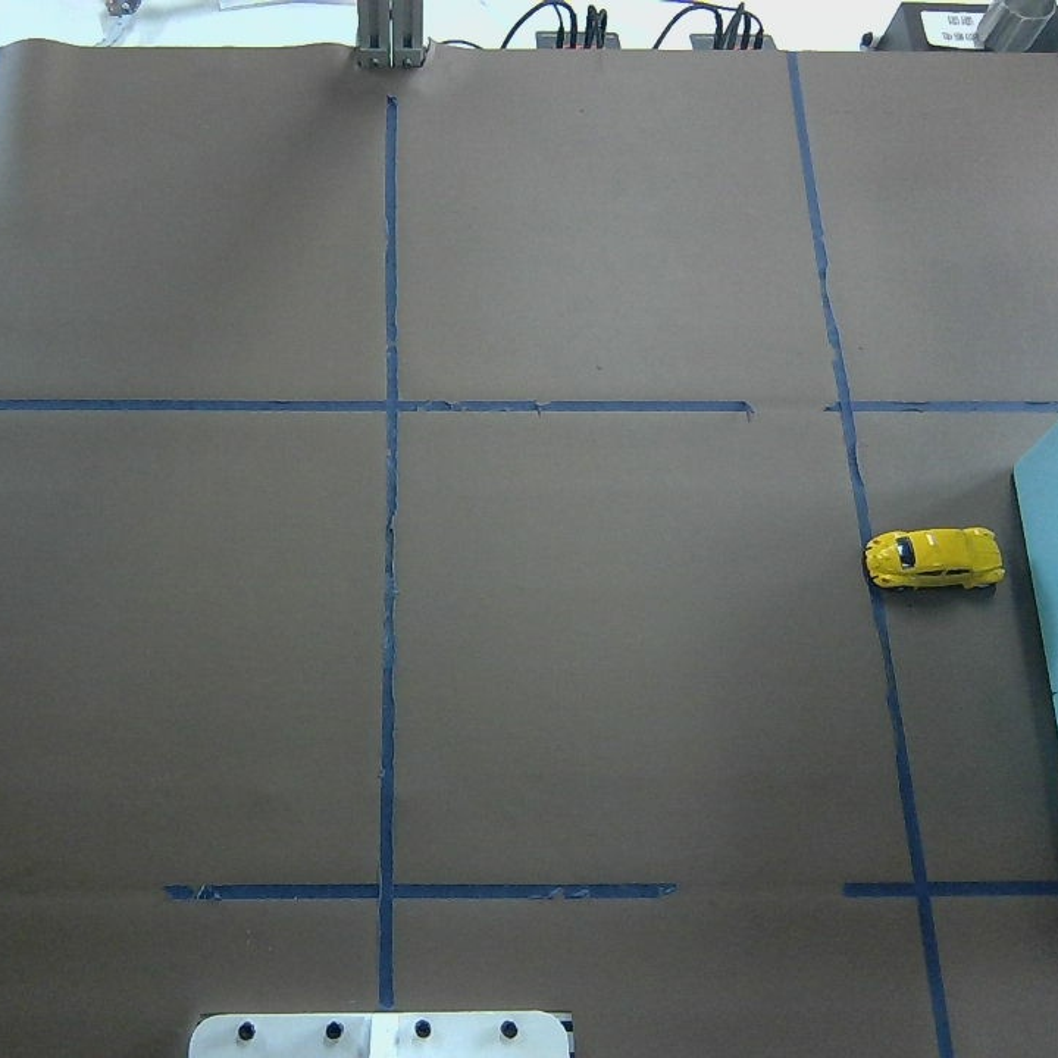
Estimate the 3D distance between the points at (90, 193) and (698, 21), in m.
0.716
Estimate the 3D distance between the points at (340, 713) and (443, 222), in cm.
47.2
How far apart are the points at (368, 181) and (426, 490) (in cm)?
32.4
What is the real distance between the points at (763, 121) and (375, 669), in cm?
66.8
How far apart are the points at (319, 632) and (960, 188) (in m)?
0.740
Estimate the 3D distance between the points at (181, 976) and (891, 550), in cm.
63.5
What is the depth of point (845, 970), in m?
0.737
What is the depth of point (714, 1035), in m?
0.728
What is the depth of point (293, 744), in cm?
79.3
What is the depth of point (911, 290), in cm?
94.2
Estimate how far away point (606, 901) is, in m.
0.757
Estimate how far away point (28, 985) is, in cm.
73.2
